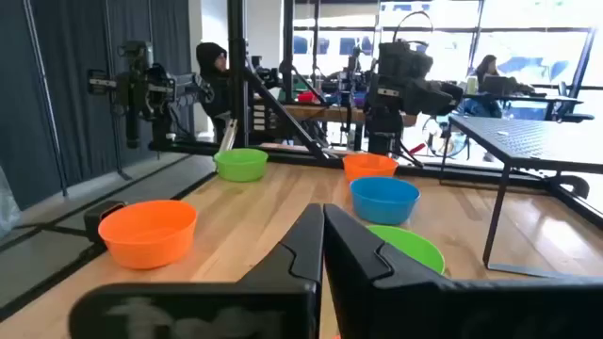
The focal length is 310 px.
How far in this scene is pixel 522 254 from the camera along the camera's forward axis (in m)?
0.428

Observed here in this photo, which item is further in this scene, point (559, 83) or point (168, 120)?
point (559, 83)

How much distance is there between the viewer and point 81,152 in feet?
8.100

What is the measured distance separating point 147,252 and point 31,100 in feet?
8.107

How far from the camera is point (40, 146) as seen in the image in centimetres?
217.5

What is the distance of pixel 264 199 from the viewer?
58.7 cm

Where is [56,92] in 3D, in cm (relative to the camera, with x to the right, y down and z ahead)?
(-179.5, -54.7, 222.5)

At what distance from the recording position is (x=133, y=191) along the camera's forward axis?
261.3 centimetres

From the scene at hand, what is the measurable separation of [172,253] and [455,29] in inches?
160.52

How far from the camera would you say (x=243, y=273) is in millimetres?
378

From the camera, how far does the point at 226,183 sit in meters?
0.663

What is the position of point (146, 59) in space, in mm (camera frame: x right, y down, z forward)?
(-365, -255, 723)

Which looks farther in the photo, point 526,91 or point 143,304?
point 526,91

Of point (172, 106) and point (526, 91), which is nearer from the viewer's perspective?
point (172, 106)

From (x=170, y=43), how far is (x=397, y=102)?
10.442 feet

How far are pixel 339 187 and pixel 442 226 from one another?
0.221 m

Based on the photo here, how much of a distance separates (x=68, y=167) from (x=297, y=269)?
2.941 meters

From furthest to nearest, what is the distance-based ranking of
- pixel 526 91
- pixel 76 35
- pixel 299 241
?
pixel 526 91 > pixel 76 35 > pixel 299 241

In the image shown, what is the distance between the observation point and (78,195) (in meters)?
2.501

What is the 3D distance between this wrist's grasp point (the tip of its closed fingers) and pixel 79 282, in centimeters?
37.5

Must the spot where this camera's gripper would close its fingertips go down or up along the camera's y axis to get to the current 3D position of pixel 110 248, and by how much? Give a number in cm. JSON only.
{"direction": "down", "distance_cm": 7.8}

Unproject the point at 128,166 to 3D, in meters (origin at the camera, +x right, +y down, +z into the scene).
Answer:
(-1.676, -0.010, 2.973)

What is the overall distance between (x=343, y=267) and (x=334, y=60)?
386.1 centimetres

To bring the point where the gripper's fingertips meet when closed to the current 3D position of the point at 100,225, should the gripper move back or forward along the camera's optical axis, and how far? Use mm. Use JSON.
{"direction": "forward", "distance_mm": 268}

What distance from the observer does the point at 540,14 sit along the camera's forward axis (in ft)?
11.064

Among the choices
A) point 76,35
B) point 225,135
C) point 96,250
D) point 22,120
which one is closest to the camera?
point 96,250

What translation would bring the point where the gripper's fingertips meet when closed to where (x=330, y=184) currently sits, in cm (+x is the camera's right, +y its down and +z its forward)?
(5.5, 1.8, 56.4)
